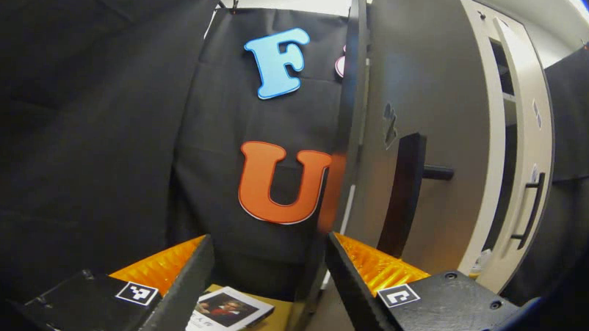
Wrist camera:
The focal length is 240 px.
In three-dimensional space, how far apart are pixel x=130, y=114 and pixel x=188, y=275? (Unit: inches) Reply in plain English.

I'd say 24.4 in.

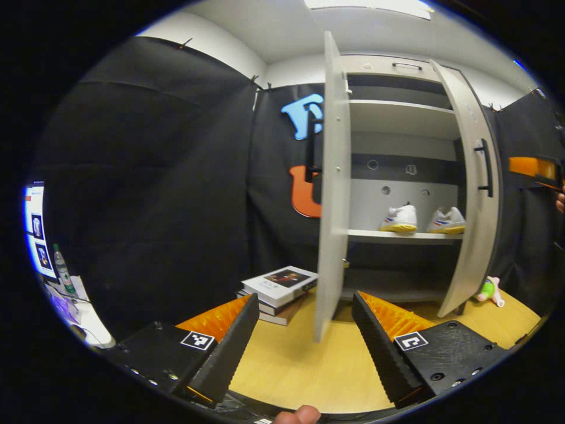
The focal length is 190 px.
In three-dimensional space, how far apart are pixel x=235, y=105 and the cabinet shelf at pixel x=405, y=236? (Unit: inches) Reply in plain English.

I'd say 40.6 in.

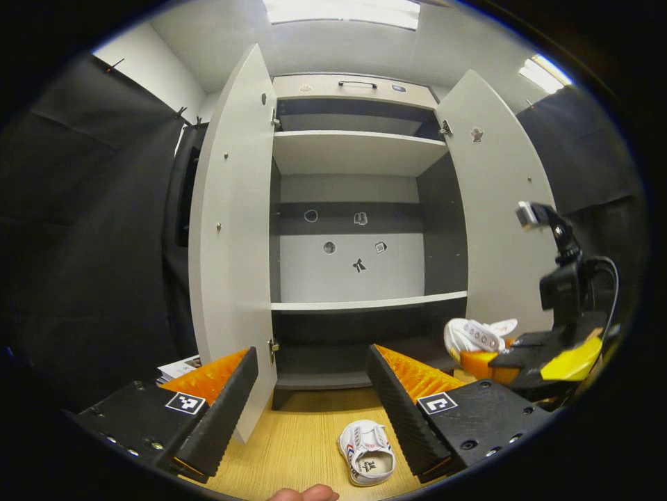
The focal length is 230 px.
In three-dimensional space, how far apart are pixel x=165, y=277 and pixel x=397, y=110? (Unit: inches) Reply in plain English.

I'd say 42.8 in.

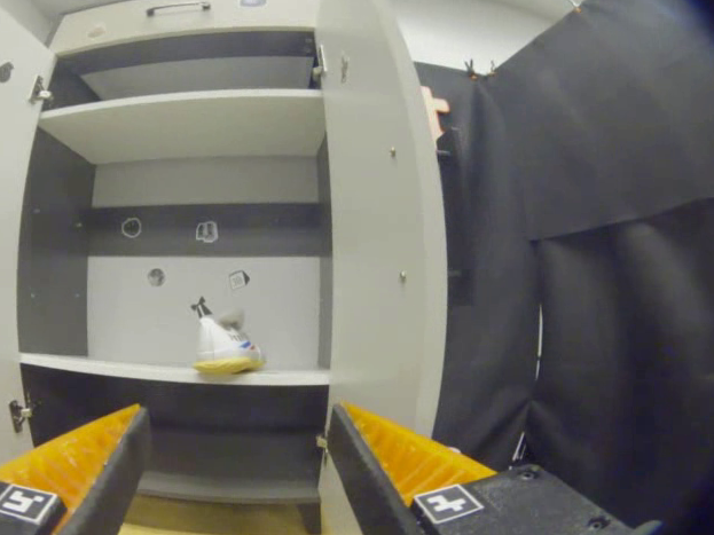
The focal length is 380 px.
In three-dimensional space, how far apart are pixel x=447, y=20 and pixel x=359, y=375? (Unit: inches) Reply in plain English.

I'd say 69.5 in.

